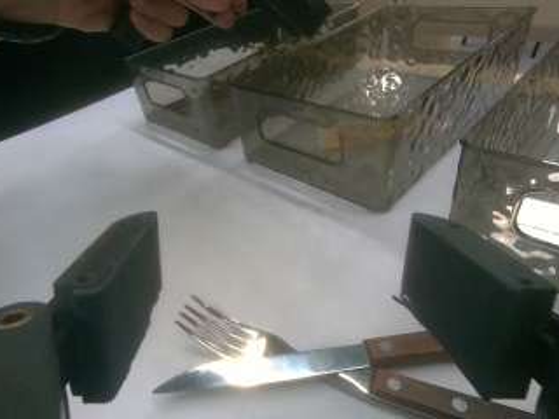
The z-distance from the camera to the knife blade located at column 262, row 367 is 19 cm.
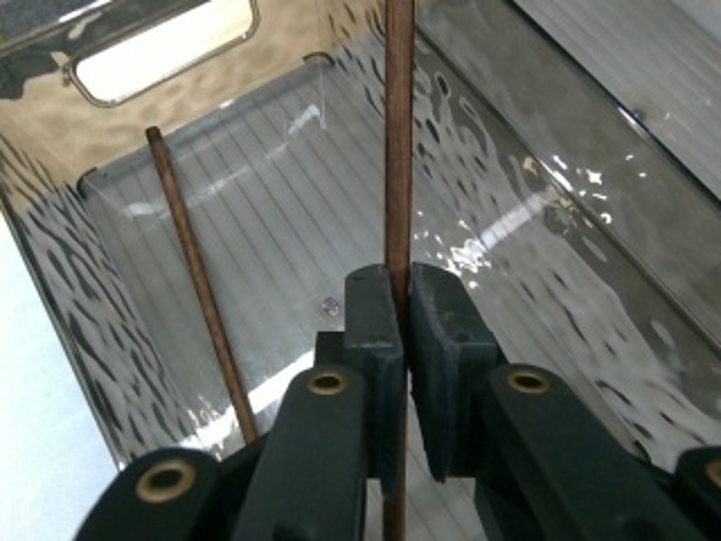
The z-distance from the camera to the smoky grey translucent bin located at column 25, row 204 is 17 cm.
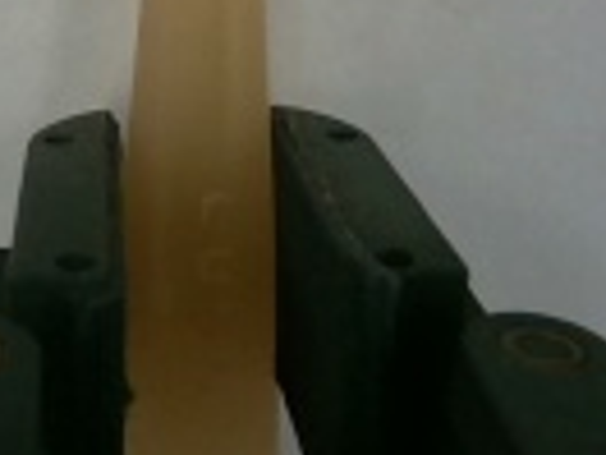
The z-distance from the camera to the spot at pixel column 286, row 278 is 9 cm.
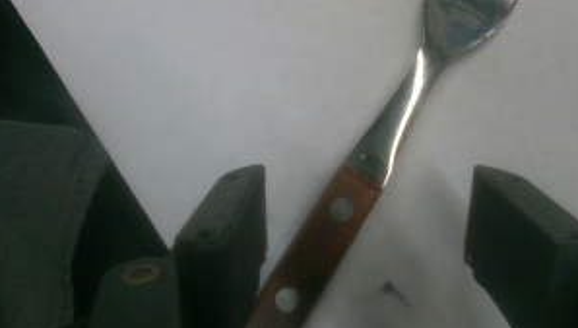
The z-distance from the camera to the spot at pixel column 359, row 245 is 12 cm.
